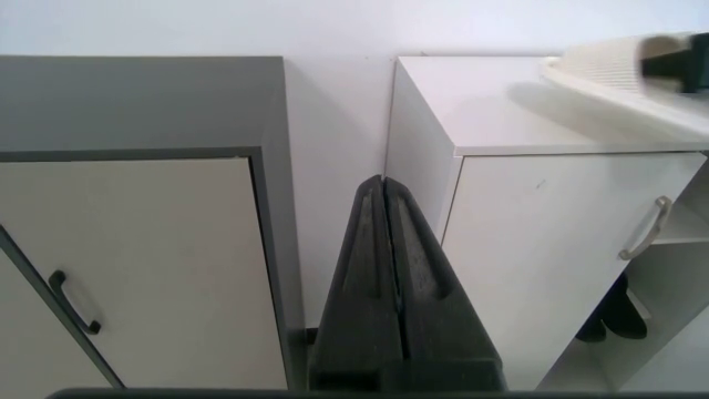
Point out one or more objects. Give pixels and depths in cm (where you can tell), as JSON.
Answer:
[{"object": "metal handle", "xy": [657, 226], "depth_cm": 44.8}, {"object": "dark handle", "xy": [71, 309], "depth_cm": 44.9}, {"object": "slippers", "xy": [620, 77]}]

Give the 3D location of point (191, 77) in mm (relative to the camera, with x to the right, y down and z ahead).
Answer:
(-220, -174, 491)

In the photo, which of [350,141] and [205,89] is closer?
[205,89]

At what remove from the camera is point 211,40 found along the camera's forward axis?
0.542 m

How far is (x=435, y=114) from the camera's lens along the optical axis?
0.420m

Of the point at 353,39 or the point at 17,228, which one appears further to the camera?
the point at 353,39

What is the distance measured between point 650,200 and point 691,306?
12.87 inches

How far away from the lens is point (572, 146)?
38.2cm

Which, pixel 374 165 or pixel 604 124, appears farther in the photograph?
pixel 374 165

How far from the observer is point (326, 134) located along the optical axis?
2.127 feet

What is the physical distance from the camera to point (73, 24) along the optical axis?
1.684 ft

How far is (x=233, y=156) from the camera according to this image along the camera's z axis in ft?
1.175

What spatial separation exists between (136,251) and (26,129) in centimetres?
16.1

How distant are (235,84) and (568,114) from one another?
1.376 ft

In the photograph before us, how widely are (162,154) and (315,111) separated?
0.320 metres

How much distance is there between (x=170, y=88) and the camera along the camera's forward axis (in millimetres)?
457

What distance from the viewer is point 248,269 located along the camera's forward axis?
0.451m

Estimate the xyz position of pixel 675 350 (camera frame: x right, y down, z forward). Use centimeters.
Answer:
(57.7, 26.1, 64.4)
